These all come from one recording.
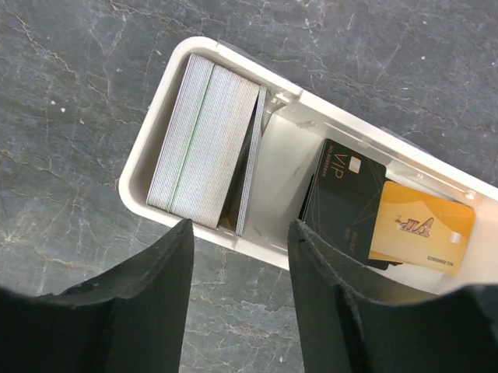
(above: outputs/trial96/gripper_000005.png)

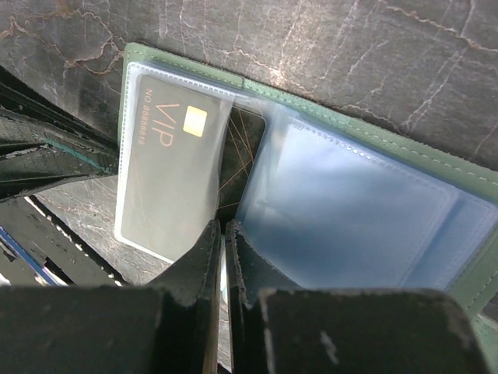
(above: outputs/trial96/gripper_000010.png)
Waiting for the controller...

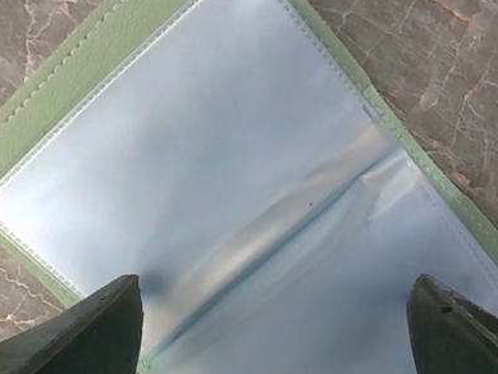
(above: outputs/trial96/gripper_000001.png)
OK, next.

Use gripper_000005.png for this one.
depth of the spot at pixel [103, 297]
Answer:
6.6 centimeters
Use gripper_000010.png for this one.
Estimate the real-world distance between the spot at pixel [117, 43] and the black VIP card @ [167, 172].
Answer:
6.5 centimeters
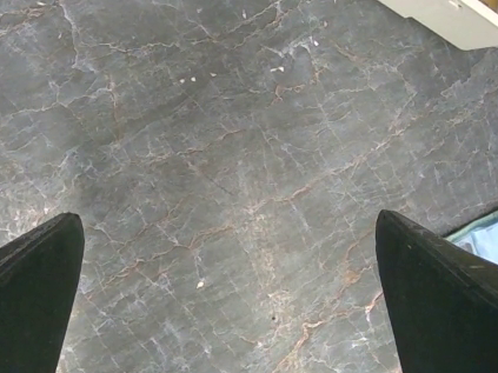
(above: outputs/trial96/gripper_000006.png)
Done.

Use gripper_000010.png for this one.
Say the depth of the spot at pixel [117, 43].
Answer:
15.2 centimeters
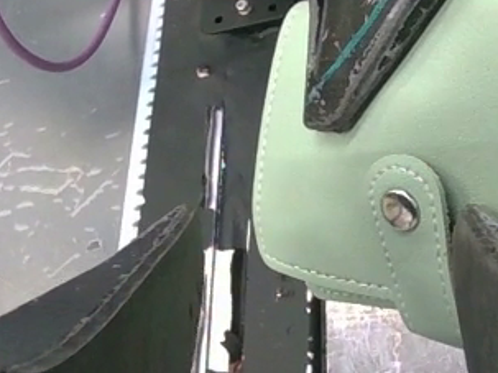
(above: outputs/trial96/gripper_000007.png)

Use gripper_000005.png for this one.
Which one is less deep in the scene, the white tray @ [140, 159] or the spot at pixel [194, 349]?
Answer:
the white tray @ [140, 159]
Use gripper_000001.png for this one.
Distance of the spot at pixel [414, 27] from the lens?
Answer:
15.7 centimeters
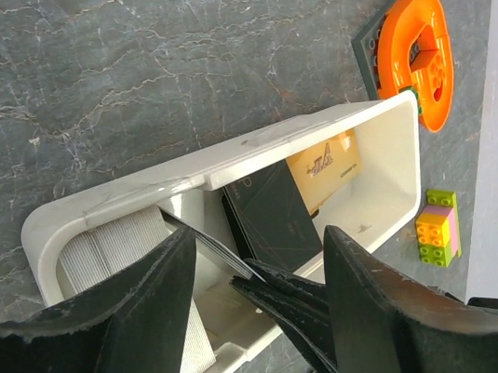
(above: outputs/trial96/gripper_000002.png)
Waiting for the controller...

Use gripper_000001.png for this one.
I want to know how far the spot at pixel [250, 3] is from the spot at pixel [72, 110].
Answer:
5.9 centimeters
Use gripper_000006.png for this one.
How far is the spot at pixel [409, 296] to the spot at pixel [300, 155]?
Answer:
23.1 centimeters
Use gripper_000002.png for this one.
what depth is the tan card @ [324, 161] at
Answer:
29.9 centimeters
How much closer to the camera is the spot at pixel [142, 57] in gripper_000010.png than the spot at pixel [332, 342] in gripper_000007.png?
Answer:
22.8 centimeters
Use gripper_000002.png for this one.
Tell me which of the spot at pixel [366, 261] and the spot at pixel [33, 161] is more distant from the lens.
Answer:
the spot at pixel [33, 161]
